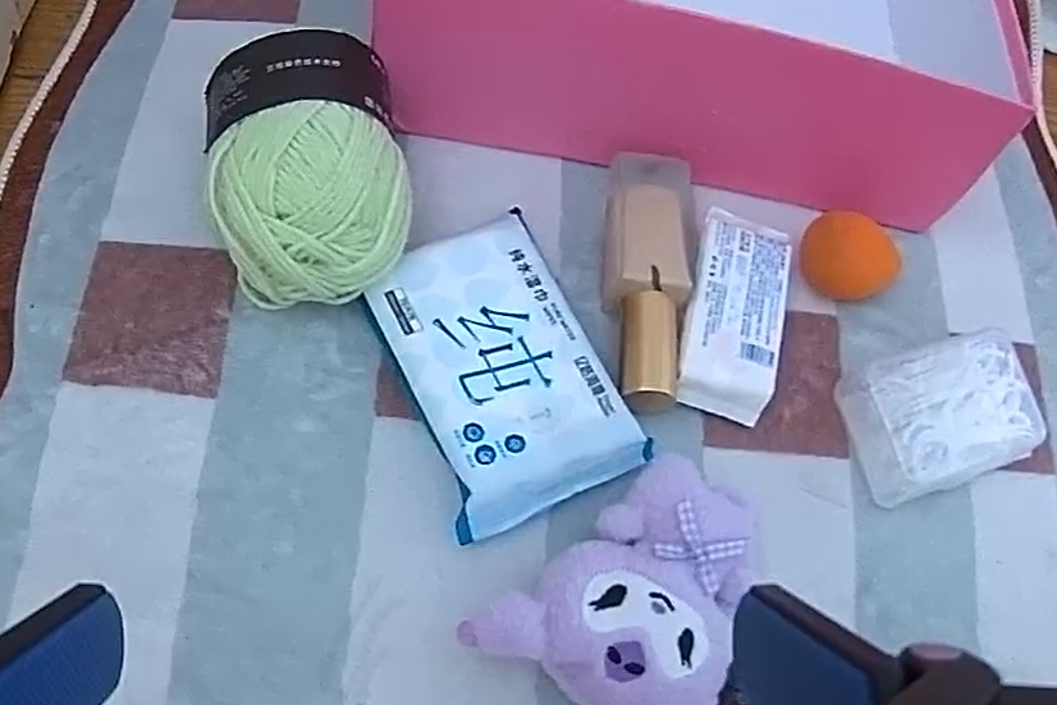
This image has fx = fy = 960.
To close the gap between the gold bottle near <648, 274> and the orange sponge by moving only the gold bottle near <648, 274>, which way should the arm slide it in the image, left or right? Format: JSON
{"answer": "right"}
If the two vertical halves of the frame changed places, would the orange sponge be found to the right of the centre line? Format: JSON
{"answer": "no"}
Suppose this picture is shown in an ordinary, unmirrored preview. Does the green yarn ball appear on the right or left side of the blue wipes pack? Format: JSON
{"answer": "left"}
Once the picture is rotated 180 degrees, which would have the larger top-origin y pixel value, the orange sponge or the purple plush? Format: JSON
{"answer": "the orange sponge"}
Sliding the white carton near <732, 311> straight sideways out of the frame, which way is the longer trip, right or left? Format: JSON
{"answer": "left"}
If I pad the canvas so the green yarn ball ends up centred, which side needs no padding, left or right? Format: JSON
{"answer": "right"}
